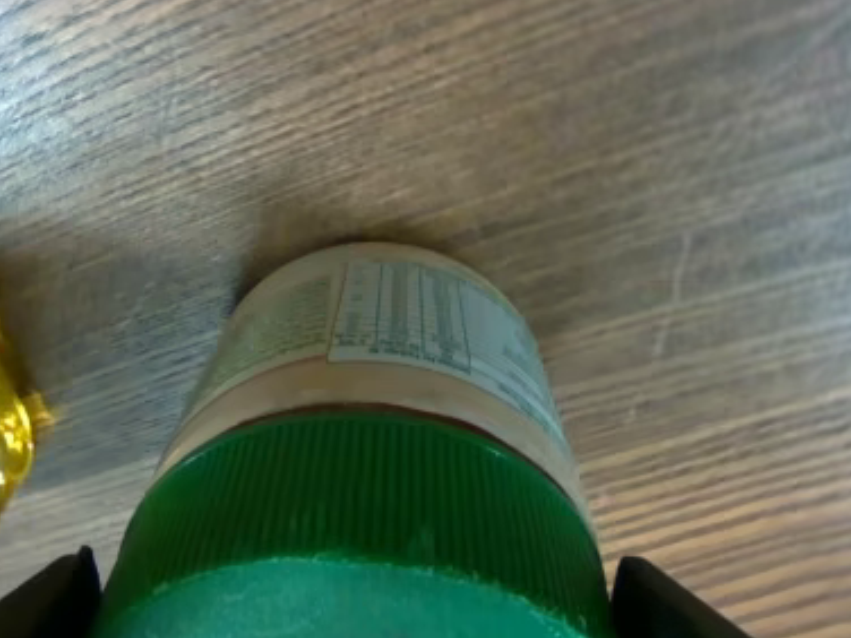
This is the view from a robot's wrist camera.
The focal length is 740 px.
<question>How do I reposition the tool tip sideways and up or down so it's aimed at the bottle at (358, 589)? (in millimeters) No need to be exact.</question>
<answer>right by 1 / up by 20</answer>
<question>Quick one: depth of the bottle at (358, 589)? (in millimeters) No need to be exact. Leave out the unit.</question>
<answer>68</answer>
